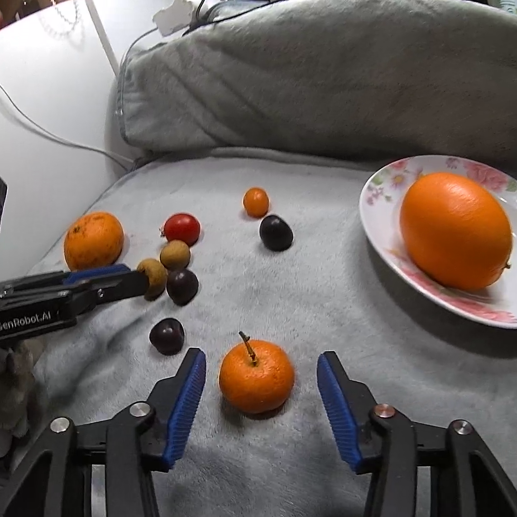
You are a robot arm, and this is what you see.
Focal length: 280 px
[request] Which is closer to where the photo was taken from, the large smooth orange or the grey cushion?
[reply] The large smooth orange
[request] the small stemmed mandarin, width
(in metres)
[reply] Approx. 0.04 meters
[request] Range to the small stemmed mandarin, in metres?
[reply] Approx. 0.12 meters
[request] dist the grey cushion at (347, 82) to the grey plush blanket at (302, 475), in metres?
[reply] Approx. 0.30 meters
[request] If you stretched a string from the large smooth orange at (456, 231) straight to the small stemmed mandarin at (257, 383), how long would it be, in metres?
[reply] Approx. 0.12 meters
